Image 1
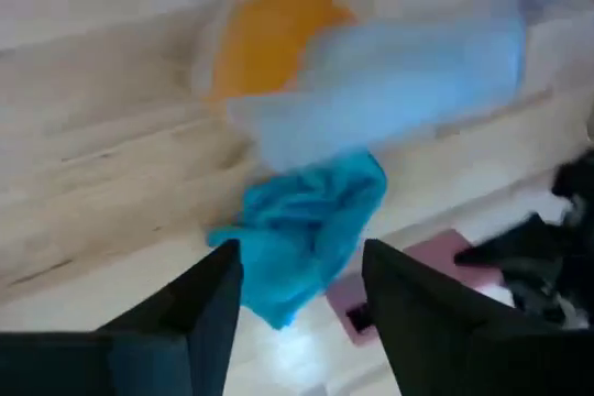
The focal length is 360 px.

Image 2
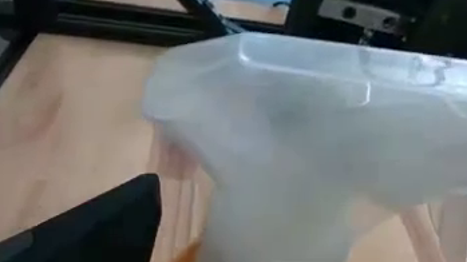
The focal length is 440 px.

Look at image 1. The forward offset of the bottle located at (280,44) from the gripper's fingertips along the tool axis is 24.9 cm.
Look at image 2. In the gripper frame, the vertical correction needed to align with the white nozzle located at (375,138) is 3.0 cm up.
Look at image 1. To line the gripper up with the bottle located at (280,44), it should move 1.0 cm to the left and 7.3 cm up.
